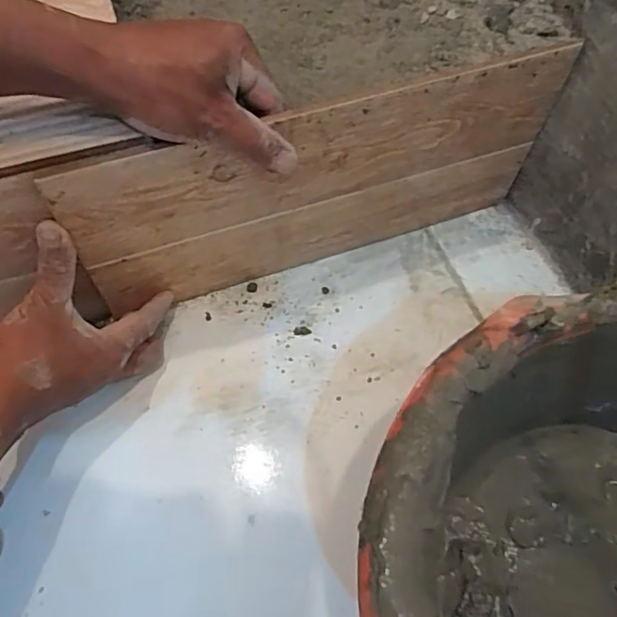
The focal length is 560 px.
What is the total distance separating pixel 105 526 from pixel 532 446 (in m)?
0.32

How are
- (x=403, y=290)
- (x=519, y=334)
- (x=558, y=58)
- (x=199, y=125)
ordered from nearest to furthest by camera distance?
(x=519, y=334), (x=199, y=125), (x=558, y=58), (x=403, y=290)

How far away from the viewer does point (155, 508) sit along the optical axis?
42.6 centimetres

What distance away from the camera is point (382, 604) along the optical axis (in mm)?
229

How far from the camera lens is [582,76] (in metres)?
0.44

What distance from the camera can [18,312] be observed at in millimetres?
385

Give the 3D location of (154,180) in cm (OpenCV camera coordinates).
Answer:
(-10.3, -8.6, 37.5)

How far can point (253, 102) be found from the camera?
14.42 inches

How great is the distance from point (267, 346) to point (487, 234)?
0.820 feet

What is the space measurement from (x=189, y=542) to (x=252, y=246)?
0.24 meters

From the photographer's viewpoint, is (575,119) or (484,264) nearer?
(575,119)

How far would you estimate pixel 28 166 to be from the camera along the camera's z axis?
0.34 m

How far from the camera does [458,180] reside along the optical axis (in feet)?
1.68

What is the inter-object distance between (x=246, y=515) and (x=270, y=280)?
0.692 feet

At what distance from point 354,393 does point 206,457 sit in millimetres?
132

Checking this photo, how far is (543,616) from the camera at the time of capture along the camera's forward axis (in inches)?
12.94

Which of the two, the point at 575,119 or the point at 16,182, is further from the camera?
the point at 575,119

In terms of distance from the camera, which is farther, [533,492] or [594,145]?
[594,145]

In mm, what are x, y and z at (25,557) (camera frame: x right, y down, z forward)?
(-206, 181, 408)

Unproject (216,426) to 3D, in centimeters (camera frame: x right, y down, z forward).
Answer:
(-7.6, 9.7, 46.0)

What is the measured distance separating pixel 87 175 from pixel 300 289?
0.752 feet

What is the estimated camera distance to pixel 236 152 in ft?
1.23

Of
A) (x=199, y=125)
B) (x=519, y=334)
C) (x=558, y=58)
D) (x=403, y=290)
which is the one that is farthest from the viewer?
(x=403, y=290)
